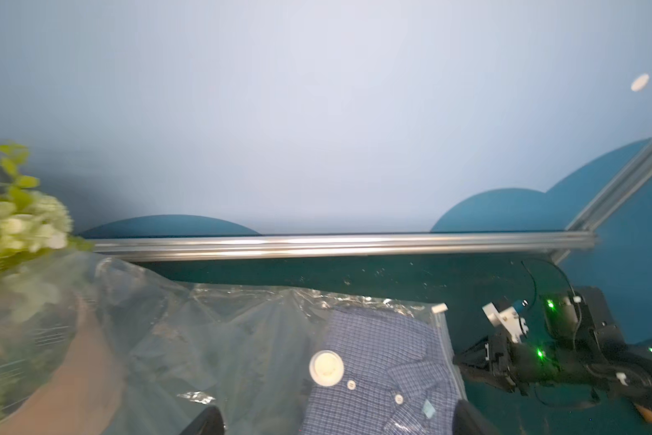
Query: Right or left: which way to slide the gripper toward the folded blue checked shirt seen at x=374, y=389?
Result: right
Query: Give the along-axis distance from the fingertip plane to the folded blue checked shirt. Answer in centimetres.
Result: 22.9 cm
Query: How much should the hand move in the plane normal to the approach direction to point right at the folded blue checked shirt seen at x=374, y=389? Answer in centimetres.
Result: 5.9 cm right, 32.1 cm down
